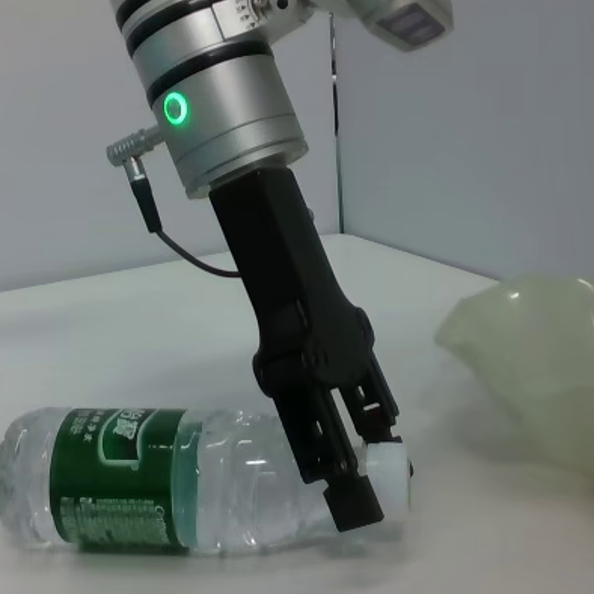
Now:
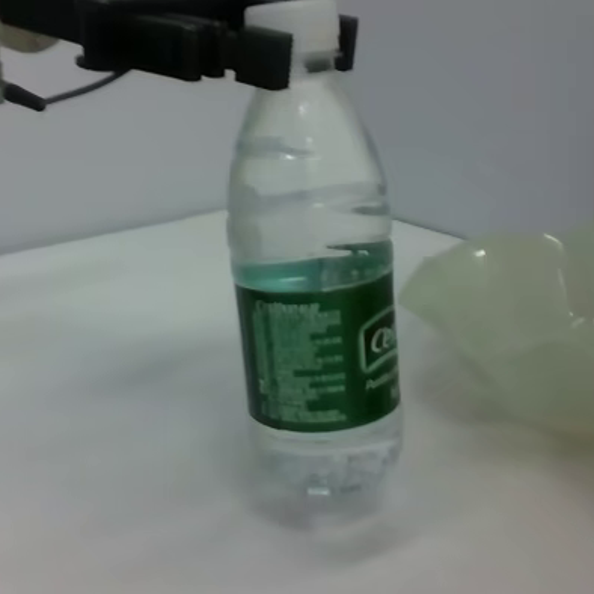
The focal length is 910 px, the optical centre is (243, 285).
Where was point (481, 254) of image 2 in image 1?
[516, 296]
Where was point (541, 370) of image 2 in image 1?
[574, 411]
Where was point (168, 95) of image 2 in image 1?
hidden
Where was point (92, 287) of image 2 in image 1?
[135, 316]
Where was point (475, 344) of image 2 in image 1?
[509, 384]
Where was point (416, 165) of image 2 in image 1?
[452, 206]
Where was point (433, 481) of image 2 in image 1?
[467, 515]
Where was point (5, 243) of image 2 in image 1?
[50, 271]
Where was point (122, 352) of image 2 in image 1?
[165, 380]
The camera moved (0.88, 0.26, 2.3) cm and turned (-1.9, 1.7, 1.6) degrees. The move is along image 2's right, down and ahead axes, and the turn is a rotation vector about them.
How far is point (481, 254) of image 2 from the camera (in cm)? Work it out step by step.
In image 1: (516, 296)
Lens distortion: small
With the camera's turn undone = (516, 296) rotated by (1.9, -1.7, -1.6) degrees = (487, 259)
Shift in x = 487 - 481 = 6 px, too small to triangulate
Depth by eye ≈ 53.4 cm
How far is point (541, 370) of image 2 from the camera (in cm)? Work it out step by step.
In image 1: (574, 411)
Lens distortion: small
With the camera's turn undone = (574, 411) rotated by (1.9, -1.7, -1.6) degrees = (545, 370)
Shift in x = 545 - 541 = 4 px, too small to triangulate
Depth by eye ≈ 39.2 cm
